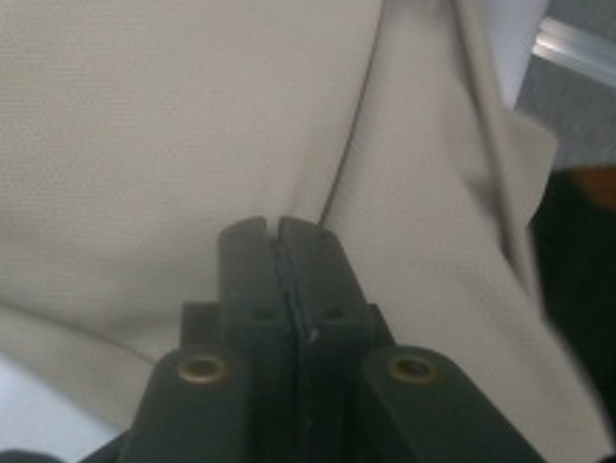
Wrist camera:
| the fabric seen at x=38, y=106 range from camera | 11.6 cm |
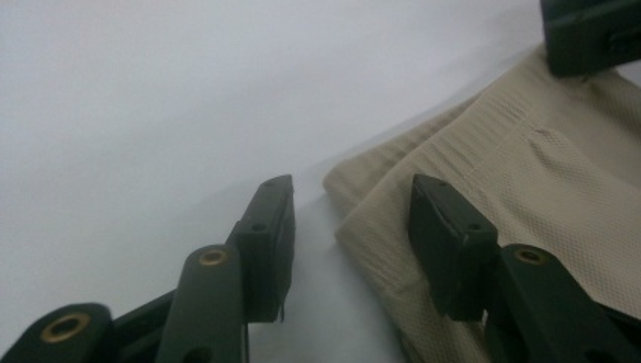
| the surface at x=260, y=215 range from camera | 7.6 cm |
